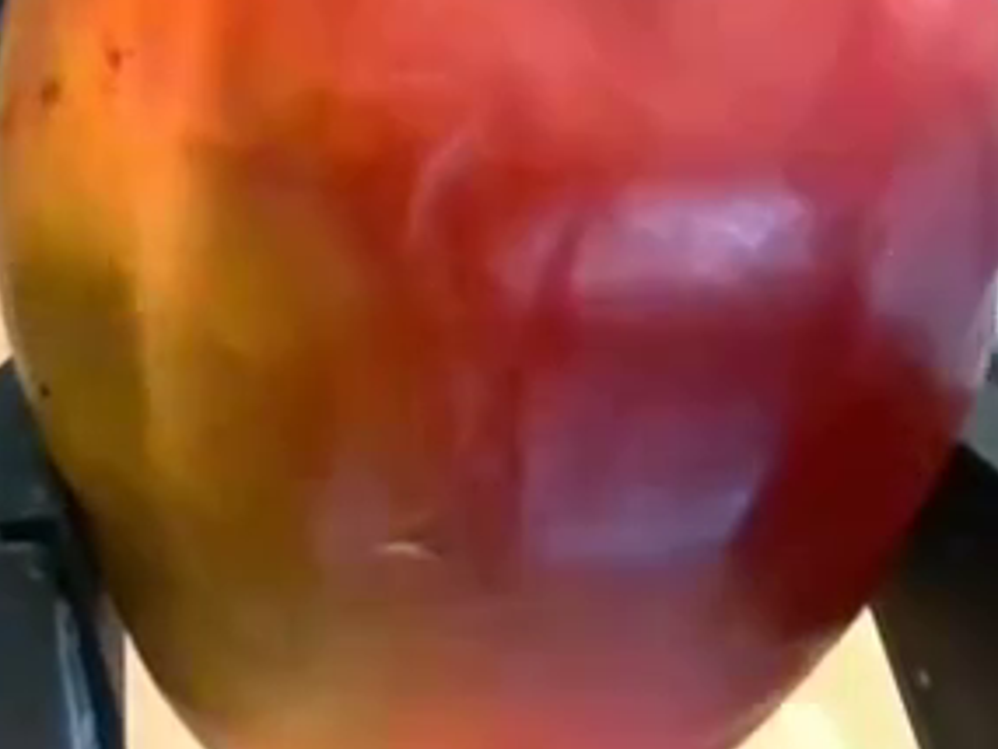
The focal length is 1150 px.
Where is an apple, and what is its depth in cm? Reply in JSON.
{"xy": [499, 267], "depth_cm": 6.8}
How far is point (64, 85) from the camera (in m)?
0.074
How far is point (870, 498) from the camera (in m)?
0.083
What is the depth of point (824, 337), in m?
0.073
